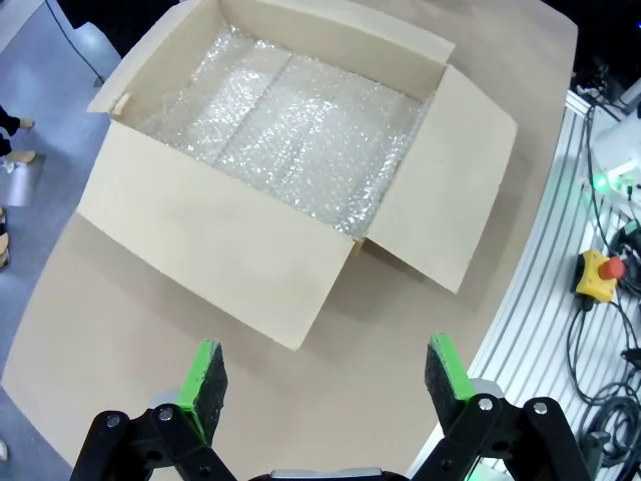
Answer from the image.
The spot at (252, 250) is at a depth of 36.1 cm.
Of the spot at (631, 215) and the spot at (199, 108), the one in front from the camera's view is the spot at (199, 108).
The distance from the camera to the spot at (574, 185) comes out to 62.6 cm.
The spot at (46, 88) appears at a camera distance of 167.3 cm.
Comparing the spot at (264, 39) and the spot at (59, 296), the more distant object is the spot at (264, 39).
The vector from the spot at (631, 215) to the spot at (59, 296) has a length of 110.9 cm.
